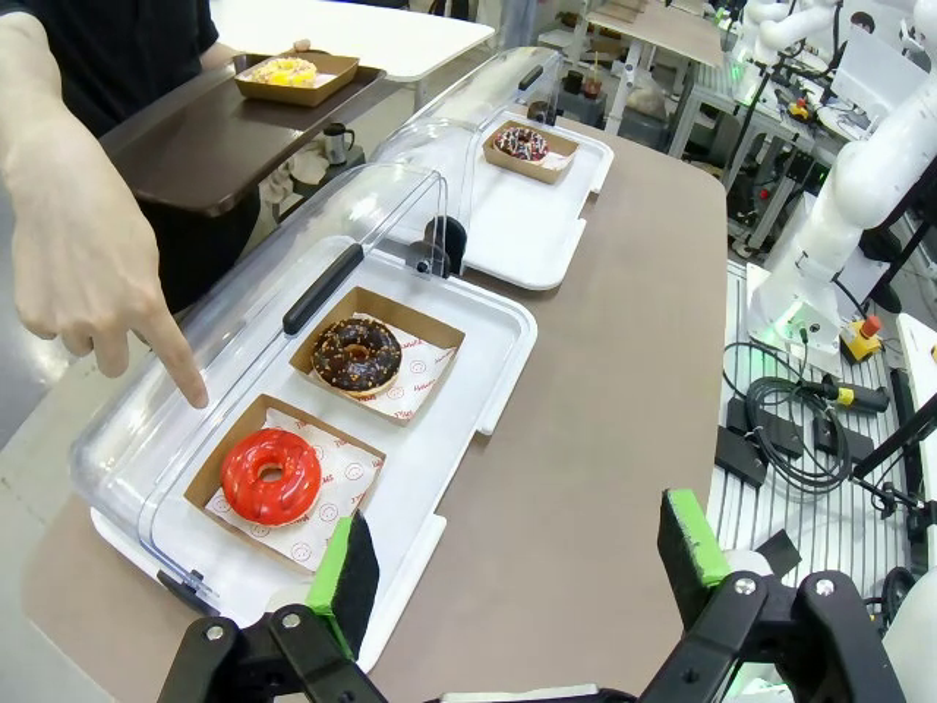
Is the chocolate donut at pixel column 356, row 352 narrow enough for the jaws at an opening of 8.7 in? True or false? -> true
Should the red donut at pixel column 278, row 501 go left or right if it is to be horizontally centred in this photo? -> right
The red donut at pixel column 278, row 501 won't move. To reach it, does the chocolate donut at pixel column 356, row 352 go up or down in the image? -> down
